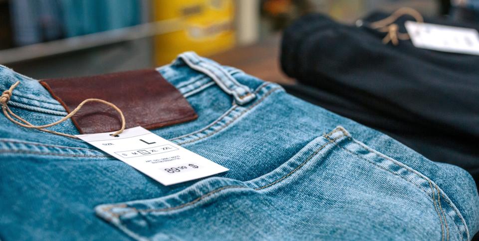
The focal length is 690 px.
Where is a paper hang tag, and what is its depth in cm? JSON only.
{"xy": [154, 156], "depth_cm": 31.4}
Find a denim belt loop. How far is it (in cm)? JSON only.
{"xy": [219, 77], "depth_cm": 37.7}
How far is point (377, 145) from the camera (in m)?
0.345
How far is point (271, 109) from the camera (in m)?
0.364
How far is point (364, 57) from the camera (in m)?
0.446
